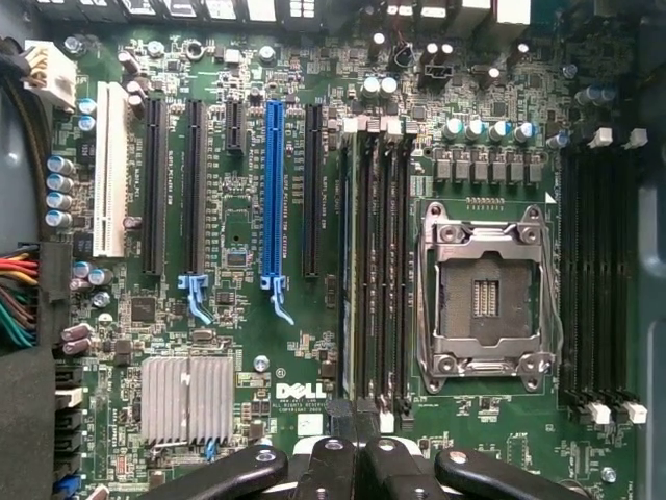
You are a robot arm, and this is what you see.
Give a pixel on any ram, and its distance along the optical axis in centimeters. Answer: x=352, y=261, 21.5 centimetres
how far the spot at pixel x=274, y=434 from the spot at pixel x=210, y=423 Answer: 3.4 centimetres
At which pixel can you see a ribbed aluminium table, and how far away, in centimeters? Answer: Not found
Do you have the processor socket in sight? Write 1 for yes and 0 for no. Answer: 1
